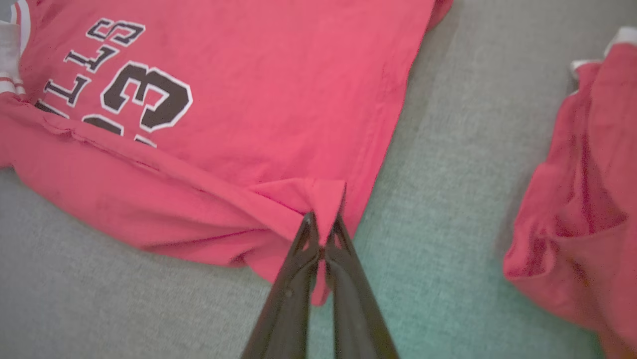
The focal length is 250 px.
Work out how far the point at (190, 343) is from the camera's viewpoint.
[A] 14.0 centimeters
[B] 9.2 centimeters
=> A
What is the depth value of the point at (265, 258)?
[A] 53.0 centimeters
[B] 13.4 centimeters
[C] 26.6 centimeters
[D] 105.5 centimeters
=> B
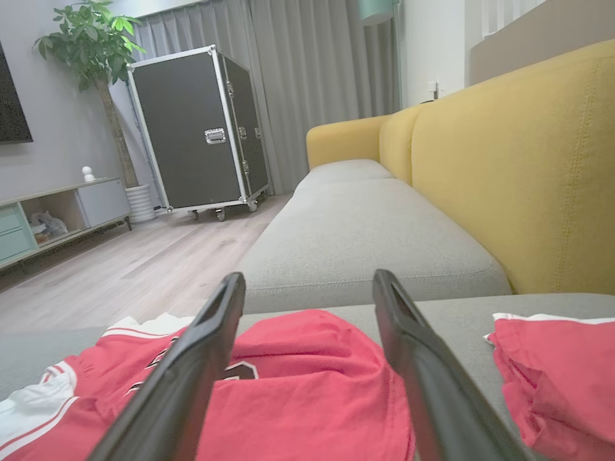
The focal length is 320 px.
Work out how far the point at (434, 431) is from the camera's viewpoint.
[A] 9.7 centimeters
[B] 26.8 centimeters
[C] 16.1 centimeters
[D] 5.8 centimeters
=> D
What is the depth value of the point at (528, 84)?
[A] 57.7 centimeters
[B] 23.0 centimeters
[C] 91.5 centimeters
[D] 36.4 centimeters
=> A
